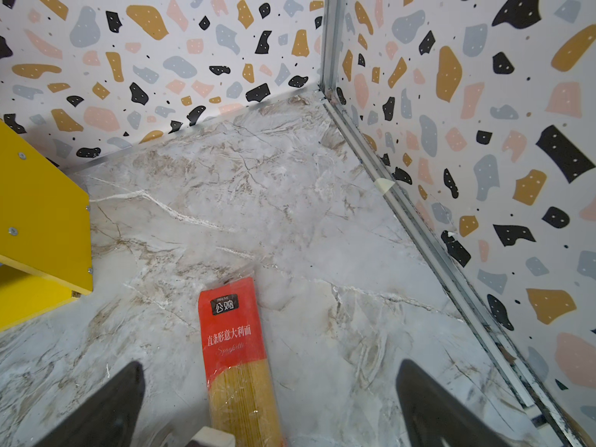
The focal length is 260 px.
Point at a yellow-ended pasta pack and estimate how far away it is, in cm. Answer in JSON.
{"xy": [244, 415], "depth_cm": 29.9}
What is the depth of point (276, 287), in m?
0.39
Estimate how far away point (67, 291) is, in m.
0.41
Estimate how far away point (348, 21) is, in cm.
49.3
